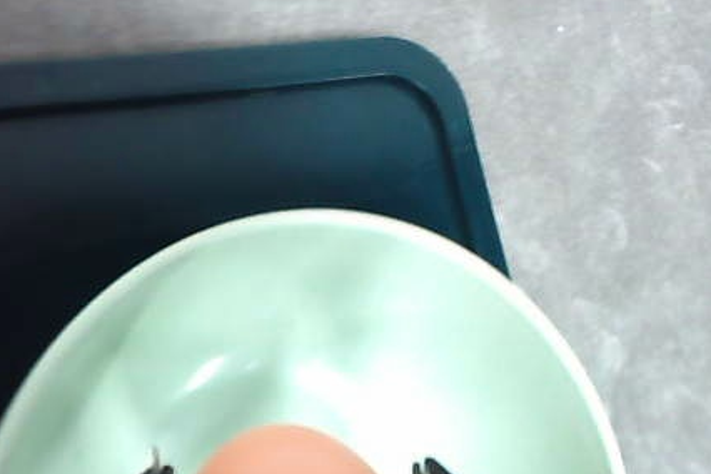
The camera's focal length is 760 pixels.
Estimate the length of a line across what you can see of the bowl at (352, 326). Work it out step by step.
Real span ≈ 12.6 cm
Opposite edges: (5, 412), (602, 411)
Span in the image = √((602 - 5)² + (412 - 411)²) = 597 px
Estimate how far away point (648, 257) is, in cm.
26.6
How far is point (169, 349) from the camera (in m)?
0.176
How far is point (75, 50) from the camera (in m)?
0.209
